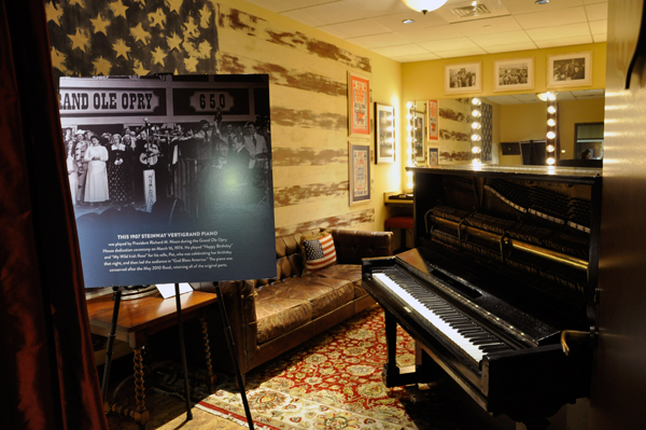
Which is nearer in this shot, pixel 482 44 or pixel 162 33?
pixel 162 33

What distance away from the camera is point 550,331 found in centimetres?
164

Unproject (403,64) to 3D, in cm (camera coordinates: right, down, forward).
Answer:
(119, -223, 700)

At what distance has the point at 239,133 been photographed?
6.44 ft

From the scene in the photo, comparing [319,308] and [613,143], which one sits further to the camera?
[319,308]

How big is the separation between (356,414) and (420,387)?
0.53m

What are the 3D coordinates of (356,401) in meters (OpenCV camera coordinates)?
(0.21, 1.14, 2.90)

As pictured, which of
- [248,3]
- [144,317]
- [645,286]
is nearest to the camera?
[645,286]

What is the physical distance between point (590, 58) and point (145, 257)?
5907 millimetres

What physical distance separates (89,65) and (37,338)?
2112 mm

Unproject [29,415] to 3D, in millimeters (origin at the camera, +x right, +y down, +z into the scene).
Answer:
(-812, 554, 1309)

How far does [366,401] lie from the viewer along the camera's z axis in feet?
9.52

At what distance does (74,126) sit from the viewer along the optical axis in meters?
1.94

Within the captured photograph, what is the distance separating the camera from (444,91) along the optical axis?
6.69 m

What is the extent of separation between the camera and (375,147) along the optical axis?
6.40 m

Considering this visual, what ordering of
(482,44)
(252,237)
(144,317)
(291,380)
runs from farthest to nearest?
(482,44), (291,380), (144,317), (252,237)

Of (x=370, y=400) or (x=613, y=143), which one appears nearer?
(x=613, y=143)

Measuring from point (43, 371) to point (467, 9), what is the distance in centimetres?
453

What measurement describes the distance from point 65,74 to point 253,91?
4.94 feet

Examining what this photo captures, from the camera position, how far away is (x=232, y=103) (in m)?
1.95

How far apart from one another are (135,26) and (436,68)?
464 centimetres

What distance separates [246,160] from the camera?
1.97 meters

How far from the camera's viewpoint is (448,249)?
8.92 feet
